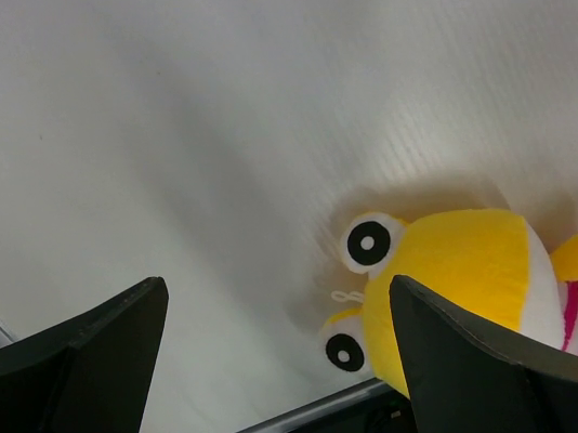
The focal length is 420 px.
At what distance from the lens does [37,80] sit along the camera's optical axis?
0.243 meters

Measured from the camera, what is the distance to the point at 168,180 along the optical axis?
0.853 feet

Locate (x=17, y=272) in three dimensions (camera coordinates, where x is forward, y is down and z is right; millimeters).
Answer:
(297, 40, -197)

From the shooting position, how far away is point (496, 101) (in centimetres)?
22.8

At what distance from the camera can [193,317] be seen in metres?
0.298

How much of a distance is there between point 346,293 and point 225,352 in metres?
0.114

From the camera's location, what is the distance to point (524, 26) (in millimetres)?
215

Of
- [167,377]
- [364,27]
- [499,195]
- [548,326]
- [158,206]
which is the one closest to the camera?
[548,326]

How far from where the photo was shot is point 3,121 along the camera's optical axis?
0.835 feet

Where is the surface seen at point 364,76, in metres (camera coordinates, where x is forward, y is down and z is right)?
(0.229, -0.074, 0.040)

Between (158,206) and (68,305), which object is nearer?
(158,206)

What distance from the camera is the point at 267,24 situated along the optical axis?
8.78 inches

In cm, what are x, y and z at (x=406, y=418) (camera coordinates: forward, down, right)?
(29.1, 14.1, 8.2)

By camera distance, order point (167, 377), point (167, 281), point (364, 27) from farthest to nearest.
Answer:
point (167, 377)
point (167, 281)
point (364, 27)

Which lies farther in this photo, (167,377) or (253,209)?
(167,377)

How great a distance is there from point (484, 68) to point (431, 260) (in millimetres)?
104

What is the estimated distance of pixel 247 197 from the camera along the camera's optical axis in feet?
0.852

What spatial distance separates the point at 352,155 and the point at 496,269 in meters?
0.097

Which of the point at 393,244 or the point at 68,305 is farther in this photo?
the point at 68,305

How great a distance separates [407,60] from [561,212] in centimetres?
12.6

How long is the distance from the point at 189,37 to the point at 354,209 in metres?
0.134

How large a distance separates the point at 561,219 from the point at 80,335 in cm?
26.0

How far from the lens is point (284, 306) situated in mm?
287
